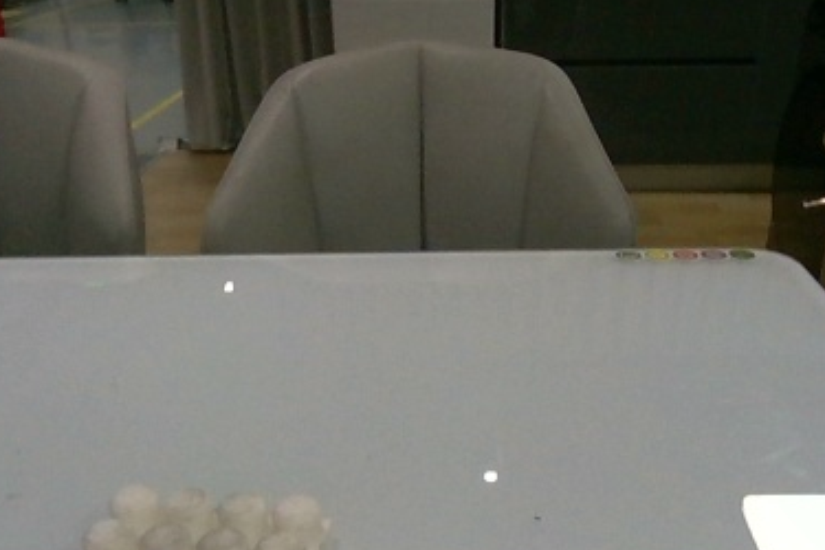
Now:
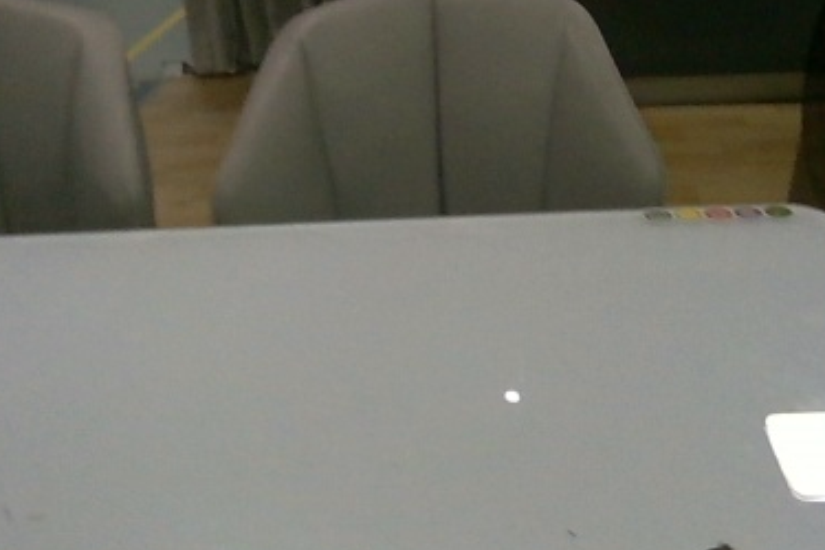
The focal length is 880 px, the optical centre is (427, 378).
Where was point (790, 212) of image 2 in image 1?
[754, 255]
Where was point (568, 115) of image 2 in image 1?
[545, 165]
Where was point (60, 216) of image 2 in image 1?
[53, 247]
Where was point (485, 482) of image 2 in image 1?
[457, 476]
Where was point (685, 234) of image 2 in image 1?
[655, 272]
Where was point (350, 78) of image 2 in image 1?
[340, 125]
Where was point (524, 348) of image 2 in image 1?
[499, 364]
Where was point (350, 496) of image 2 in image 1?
[326, 485]
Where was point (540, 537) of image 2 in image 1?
[509, 523]
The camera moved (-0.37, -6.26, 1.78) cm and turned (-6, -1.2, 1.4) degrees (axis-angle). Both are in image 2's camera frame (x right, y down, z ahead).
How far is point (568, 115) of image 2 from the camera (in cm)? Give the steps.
In image 1: (545, 165)
Lens distortion: small
Without the rotation = (545, 165) rotated by (6, 1.2, -1.4) degrees = (561, 61)
Parallax in y = 61 - 115 = -54 px
Pixels from centre = 61 - 378 = -317 px
Depth = (focal length × move down - pixels from centre × move ahead) / parallax = (880 × (-6.26) - (-317) × 1.78) / (-54) = (-5508.8 - (-564.26)) / (-54) = -4944.54 / (-54) = 91.6 cm
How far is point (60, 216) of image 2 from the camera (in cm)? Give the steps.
In image 1: (53, 247)
Lens distortion: small
Without the rotation = (53, 247) rotated by (6, 1.2, -1.4) degrees = (63, 162)
Parallax in y = 162 - 216 = -54 px
Pixels from centre = 162 - 378 = -216 px
Depth = (focal length × move down - pixels from centre × move ahead) / parallax = (880 × (-6.26) - (-216) × 1.78) / (-54) = (-5508.8 - (-384.48)) / (-54) = -5124.32 / (-54) = 94.9 cm
